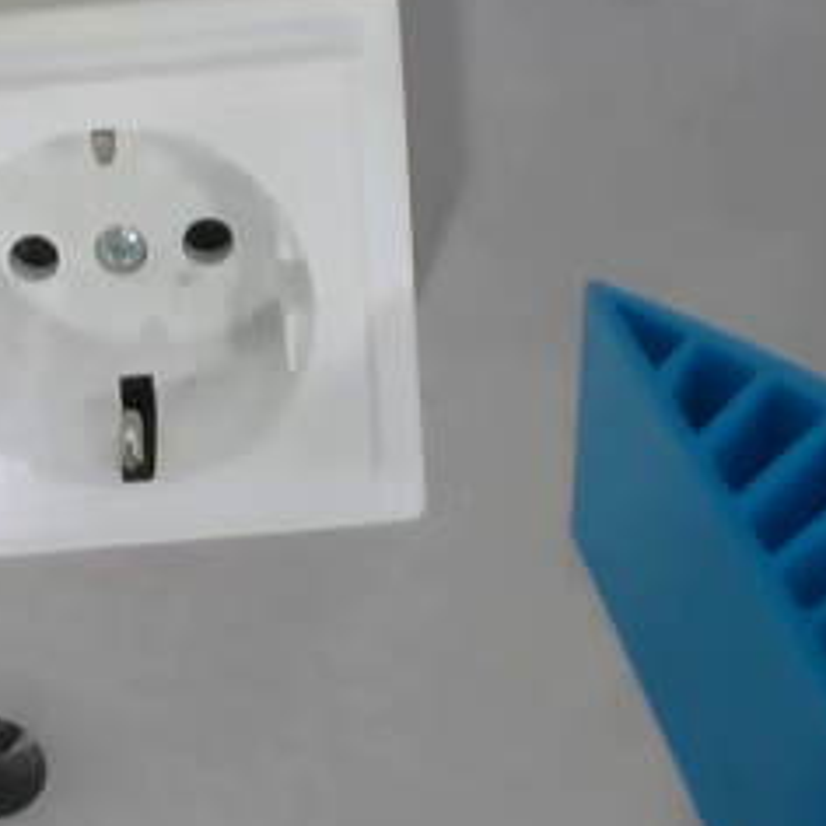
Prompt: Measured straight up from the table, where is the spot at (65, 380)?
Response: around 3.8 cm

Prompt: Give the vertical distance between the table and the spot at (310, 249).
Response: around 4.8 cm

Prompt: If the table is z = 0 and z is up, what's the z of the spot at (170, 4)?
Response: around 4.5 cm

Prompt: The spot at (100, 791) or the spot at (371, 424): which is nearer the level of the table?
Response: the spot at (100, 791)

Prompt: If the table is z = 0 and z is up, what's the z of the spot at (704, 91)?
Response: around 0.0 cm

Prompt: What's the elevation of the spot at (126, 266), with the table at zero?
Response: around 3.5 cm

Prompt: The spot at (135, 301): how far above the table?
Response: around 3.4 cm

